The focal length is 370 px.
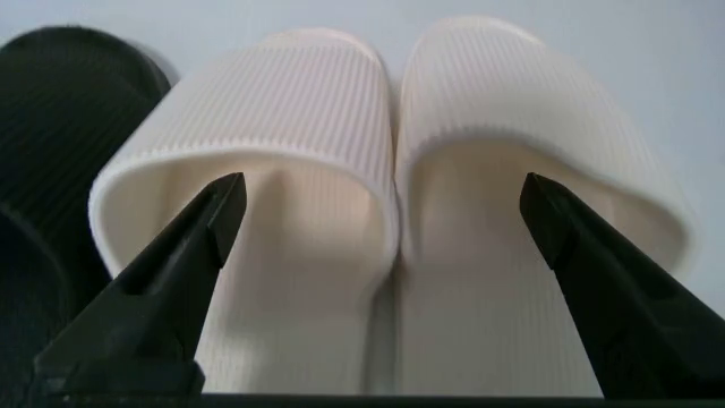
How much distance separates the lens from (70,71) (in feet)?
0.524

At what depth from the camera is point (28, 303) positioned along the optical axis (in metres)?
0.123

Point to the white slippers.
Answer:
(293, 147)

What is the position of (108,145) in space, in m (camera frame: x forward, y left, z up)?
(0.140, 0.096, 0.022)

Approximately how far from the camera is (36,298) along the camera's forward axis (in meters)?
0.123

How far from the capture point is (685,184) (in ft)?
0.631

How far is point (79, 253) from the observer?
0.113m

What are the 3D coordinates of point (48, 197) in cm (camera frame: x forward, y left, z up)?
(11.3, 9.7, 0.1)

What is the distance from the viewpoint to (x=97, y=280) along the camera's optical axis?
11.7cm

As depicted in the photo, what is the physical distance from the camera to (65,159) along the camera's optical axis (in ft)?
0.412

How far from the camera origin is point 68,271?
0.109 metres
